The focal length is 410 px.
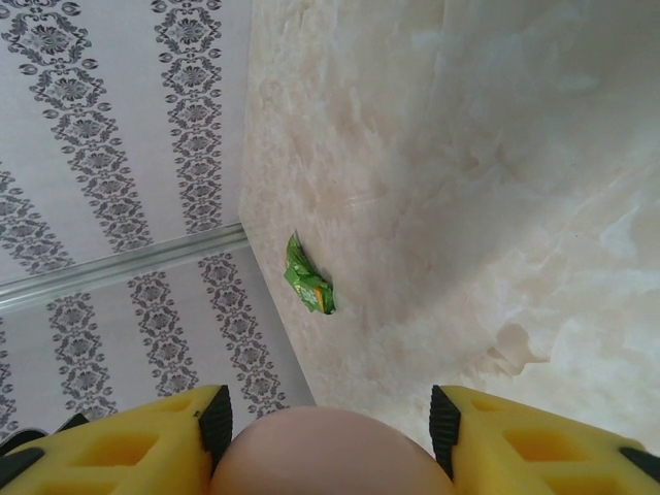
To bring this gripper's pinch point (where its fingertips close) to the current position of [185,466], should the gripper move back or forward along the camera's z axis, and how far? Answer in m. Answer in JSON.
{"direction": "back", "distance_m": 0.028}

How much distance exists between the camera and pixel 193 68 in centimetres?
48.1

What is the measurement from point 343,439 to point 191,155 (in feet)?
1.967

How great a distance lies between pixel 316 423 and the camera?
82mm

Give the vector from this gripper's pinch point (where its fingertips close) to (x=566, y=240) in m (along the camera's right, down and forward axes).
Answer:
(0.107, -0.040, 0.089)

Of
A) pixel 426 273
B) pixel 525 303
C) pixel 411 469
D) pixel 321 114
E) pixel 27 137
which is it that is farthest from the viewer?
pixel 27 137

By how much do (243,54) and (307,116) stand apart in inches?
6.68

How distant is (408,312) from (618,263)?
17.8 centimetres

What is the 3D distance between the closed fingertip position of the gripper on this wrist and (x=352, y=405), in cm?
45.7

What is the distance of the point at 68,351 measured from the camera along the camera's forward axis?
0.690m

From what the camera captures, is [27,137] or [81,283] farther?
[81,283]

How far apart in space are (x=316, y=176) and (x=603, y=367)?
30.1cm

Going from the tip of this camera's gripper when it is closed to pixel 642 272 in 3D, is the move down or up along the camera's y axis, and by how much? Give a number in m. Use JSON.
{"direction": "up", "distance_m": 0.027}

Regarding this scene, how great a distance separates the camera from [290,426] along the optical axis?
8.2 centimetres

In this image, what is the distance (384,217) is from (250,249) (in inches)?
22.77

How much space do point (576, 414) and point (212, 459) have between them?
198 mm

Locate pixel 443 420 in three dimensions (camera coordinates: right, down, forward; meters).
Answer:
(0.024, 0.035, 0.084)

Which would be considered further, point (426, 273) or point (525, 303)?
point (426, 273)

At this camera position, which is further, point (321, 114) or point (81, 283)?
point (81, 283)

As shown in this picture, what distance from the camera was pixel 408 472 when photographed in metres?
0.076

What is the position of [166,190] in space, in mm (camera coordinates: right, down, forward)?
(-267, -100, 659)

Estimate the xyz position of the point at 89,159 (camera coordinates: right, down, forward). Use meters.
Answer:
(-0.321, -0.123, 0.535)

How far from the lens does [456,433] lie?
0.077 m

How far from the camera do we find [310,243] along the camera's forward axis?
0.488 metres

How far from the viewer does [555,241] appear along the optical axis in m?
0.188

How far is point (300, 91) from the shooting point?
39.0 cm

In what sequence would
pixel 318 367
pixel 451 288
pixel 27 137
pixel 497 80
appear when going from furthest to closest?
1. pixel 318 367
2. pixel 27 137
3. pixel 451 288
4. pixel 497 80
